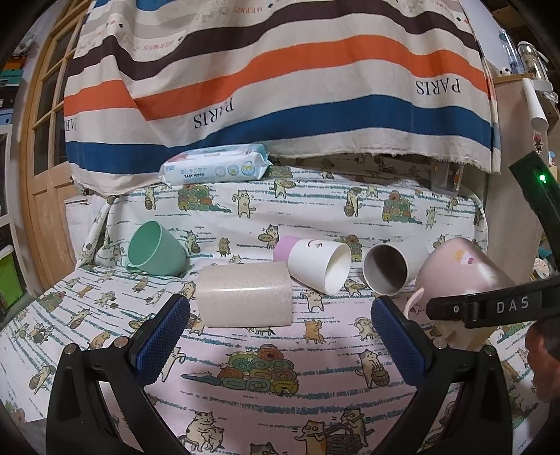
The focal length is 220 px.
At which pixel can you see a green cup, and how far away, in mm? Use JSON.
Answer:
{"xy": [156, 252], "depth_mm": 308}

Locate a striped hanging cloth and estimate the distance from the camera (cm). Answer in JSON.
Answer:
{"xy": [280, 88], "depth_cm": 35.6}

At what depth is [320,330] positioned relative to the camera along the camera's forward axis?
0.773 ft

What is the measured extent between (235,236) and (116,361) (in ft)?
1.156

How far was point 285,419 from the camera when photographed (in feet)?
0.413

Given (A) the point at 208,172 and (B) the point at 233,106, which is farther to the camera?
(B) the point at 233,106

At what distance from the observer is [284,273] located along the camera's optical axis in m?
0.231

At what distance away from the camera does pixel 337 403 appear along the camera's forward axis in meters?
0.139

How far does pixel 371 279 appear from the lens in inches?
12.76

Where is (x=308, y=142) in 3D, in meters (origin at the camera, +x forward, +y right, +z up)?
(0.405, 0.059, 0.184)

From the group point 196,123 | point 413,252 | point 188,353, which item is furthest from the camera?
point 196,123

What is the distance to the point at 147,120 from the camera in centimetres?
36.0

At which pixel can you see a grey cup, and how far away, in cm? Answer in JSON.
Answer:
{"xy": [389, 268], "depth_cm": 33.7}

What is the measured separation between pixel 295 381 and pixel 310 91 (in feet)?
1.488

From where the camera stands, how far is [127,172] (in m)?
0.355

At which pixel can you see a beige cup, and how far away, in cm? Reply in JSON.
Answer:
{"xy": [243, 298], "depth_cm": 21.7}

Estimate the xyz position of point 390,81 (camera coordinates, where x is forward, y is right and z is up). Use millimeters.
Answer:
(279, 202, 276)

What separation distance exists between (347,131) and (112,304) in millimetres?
509

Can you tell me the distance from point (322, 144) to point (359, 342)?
14.03 inches

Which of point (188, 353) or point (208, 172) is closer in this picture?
point (188, 353)

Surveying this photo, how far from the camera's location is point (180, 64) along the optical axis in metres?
0.306
